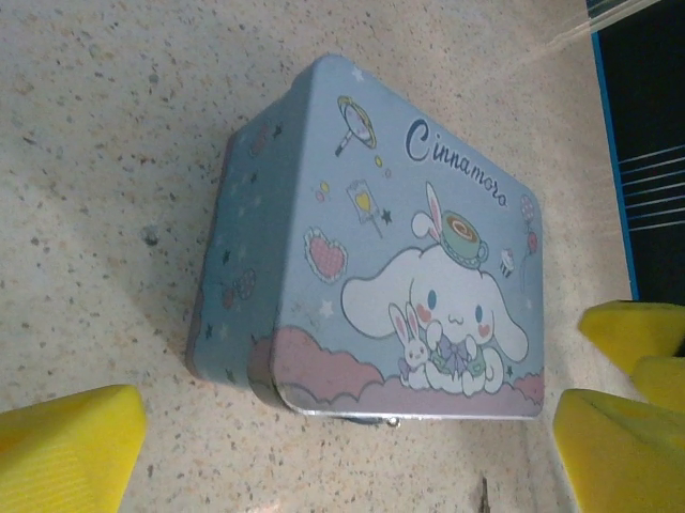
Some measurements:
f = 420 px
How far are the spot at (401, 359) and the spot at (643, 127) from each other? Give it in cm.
70.9 centimetres.
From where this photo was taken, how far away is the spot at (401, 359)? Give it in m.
0.156 metres.
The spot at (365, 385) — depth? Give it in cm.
14.2 centimetres.
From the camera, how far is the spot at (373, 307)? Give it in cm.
14.9 centimetres.
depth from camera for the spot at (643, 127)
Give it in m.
0.647 metres.
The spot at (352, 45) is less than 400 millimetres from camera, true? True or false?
True.
